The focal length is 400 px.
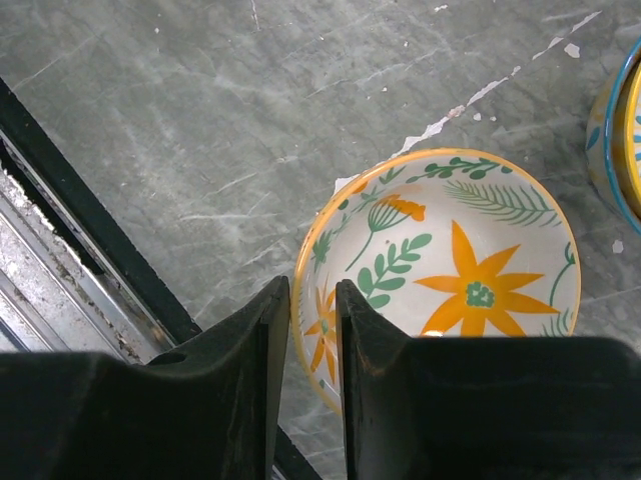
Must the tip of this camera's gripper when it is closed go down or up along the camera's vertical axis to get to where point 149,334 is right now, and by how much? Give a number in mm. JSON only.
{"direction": "down", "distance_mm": 40}

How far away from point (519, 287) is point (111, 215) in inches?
8.38

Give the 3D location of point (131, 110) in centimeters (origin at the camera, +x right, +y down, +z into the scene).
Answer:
(-10.4, -6.7, 20.7)

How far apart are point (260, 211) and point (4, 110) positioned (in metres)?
0.145

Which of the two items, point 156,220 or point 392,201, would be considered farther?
point 156,220

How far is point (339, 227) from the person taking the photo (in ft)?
0.574

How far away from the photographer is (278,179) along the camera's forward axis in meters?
0.214

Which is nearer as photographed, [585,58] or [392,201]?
[392,201]

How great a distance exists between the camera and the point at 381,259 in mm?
196

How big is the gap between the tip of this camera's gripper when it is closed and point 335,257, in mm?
39

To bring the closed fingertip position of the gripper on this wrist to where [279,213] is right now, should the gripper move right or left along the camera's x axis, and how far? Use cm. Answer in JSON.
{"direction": "left", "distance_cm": 2.3}

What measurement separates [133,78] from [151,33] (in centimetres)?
2.5

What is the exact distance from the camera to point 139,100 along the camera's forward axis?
0.207 metres

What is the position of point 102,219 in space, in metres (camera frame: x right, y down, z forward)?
(-0.126, -0.010, 0.218)

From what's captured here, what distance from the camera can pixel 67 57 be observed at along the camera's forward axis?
0.203 meters

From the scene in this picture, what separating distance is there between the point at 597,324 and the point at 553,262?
0.101 meters

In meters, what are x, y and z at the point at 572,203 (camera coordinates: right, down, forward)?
(0.137, -0.019, 0.220)

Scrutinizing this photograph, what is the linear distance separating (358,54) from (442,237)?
105 millimetres

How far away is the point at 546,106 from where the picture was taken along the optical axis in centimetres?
21.1

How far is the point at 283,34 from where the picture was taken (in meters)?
0.203

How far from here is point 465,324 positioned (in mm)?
194

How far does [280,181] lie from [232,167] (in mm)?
27

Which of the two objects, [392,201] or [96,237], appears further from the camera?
[96,237]

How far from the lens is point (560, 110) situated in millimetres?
212

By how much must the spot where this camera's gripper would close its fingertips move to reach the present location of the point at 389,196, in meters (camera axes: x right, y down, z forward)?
(0.031, -0.035, 0.030)
